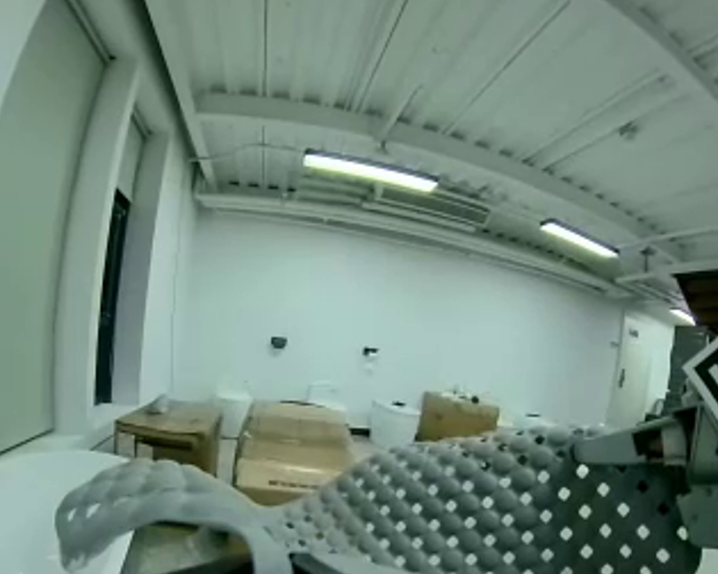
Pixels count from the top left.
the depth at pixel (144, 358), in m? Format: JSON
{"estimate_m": 2.10}
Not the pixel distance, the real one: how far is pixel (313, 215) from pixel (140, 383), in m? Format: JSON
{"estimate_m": 2.39}
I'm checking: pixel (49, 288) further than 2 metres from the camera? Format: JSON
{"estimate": false}
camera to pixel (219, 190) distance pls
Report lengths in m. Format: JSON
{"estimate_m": 3.58}
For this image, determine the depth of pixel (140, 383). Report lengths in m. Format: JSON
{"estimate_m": 2.02}
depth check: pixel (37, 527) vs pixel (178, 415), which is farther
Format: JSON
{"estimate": "pixel (178, 415)"}
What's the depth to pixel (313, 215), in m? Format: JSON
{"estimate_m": 3.65}
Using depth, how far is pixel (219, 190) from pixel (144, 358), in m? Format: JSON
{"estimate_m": 2.15}
